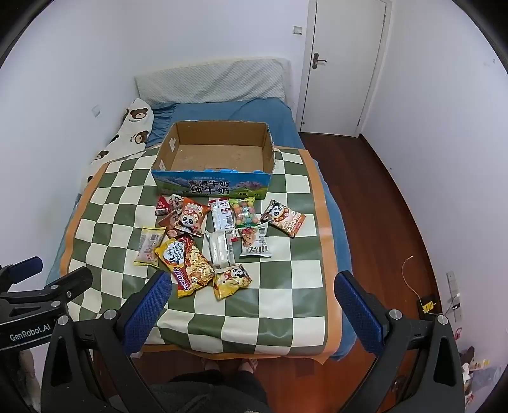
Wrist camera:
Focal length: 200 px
the yellow panda packet at (231, 278) width across	4 inches
nearer the camera, the orange panda packet at (193, 214) or the cardboard box at (203, 158)	the orange panda packet
the yellow panda packet at (231, 278) z distance from camera	19 inches
